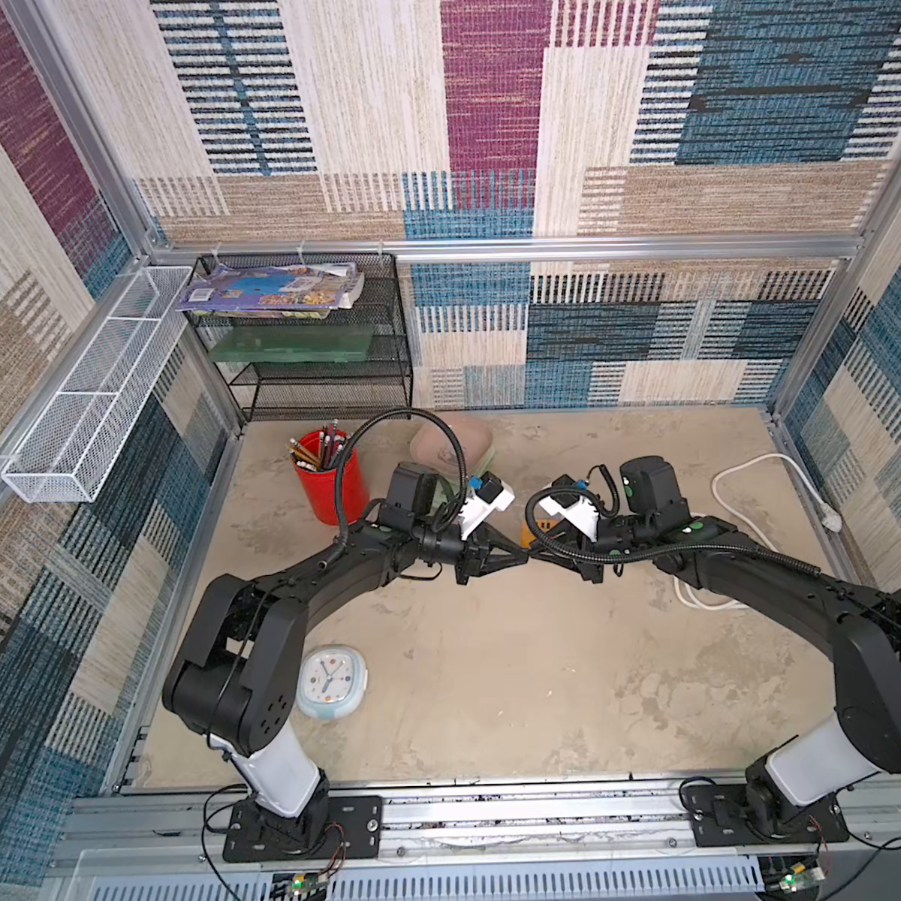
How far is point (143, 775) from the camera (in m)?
0.798
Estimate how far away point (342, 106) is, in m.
0.795
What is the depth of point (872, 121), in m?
0.829
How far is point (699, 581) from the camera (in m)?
0.644
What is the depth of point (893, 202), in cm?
88.9
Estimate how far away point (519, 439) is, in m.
1.189
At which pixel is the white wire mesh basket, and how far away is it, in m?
(58, 459), 0.706 m
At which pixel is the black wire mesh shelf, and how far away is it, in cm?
(354, 360), 95.1 cm
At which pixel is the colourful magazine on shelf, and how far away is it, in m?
(311, 290), 0.830 m
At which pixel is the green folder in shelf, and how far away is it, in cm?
(243, 343), 100.8 cm
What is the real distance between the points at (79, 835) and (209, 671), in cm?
52.9
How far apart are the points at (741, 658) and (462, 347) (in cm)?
74.8
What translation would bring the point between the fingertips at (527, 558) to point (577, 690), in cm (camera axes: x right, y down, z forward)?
8.0, 20.9, 4.7
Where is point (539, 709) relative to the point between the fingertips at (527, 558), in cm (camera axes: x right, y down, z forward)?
2.0, 22.9, 2.5
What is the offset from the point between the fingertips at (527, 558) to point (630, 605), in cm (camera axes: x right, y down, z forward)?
18.2, 10.1, 13.4
